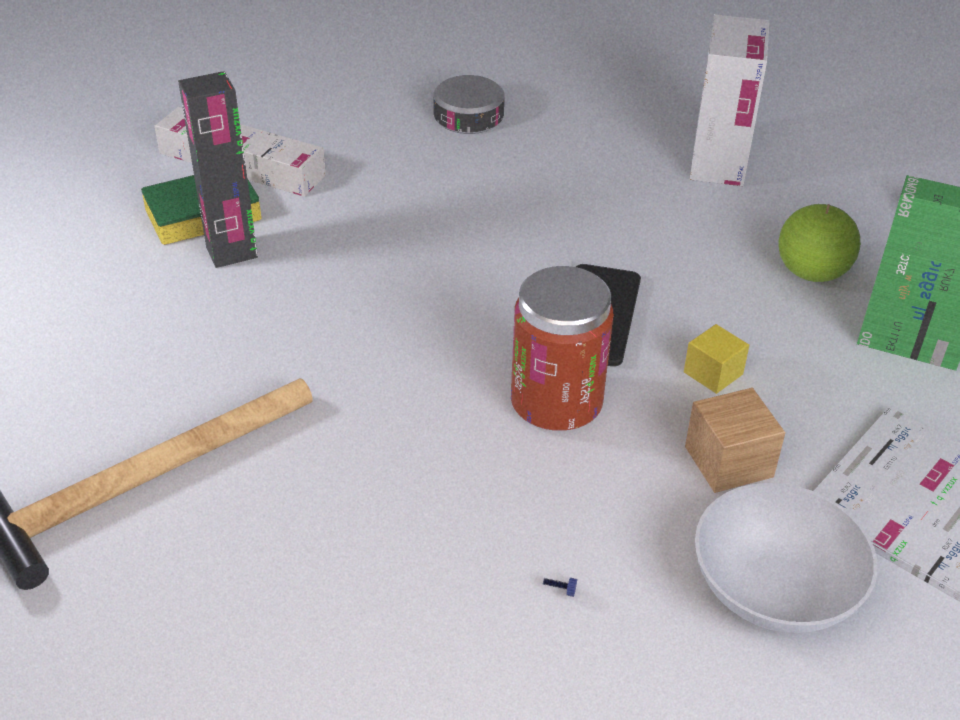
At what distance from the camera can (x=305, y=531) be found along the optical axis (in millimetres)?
1031

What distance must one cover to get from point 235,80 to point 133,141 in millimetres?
173

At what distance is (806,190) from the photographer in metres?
1.404

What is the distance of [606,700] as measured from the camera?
91.8 centimetres

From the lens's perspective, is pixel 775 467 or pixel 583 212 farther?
pixel 583 212

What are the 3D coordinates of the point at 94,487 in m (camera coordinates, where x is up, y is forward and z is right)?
(-0.106, 1.032, -0.320)

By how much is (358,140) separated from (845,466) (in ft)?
2.281

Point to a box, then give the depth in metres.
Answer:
[219, 167], 1.210 metres

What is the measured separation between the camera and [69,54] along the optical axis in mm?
1605

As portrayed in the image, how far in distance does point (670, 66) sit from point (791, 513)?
77.1 cm

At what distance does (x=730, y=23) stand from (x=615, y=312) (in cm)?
37.2

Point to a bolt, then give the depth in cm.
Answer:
[563, 585], 98.4 cm

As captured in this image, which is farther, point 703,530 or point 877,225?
point 877,225

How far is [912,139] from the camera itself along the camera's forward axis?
4.873 ft

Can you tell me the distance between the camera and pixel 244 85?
1554 millimetres

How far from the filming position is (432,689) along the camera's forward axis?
0.923 metres

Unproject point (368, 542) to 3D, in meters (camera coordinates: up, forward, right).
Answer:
(-0.150, 1.024, -0.092)

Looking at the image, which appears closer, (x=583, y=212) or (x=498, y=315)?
(x=498, y=315)

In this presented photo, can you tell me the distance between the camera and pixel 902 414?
1129 millimetres
